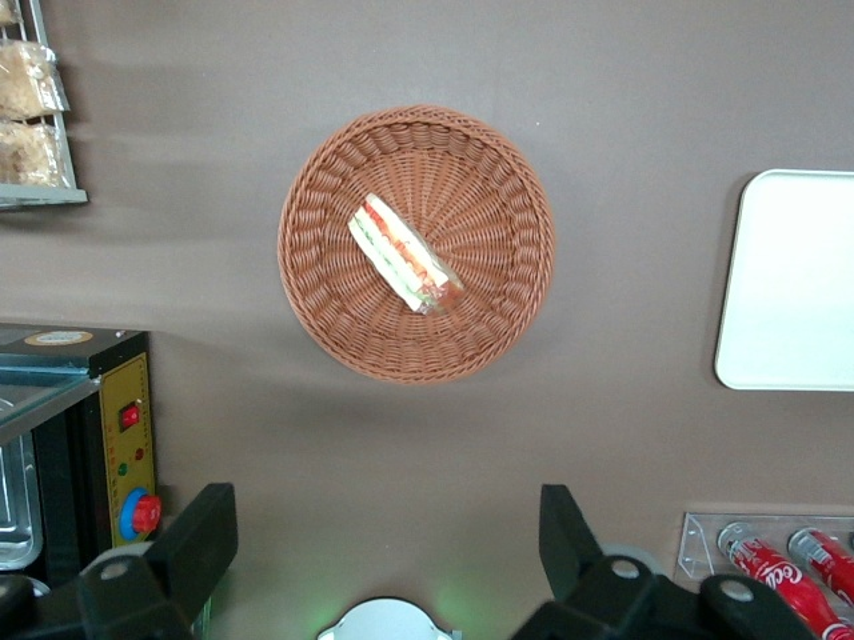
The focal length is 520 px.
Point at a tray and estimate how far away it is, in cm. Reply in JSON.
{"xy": [794, 280], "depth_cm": 62.1}
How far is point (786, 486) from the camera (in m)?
0.687
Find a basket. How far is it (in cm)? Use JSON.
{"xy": [481, 200], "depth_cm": 57.8}
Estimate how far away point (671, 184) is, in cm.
59.3
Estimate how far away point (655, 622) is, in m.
0.097
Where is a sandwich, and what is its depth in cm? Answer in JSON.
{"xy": [404, 256], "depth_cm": 50.6}
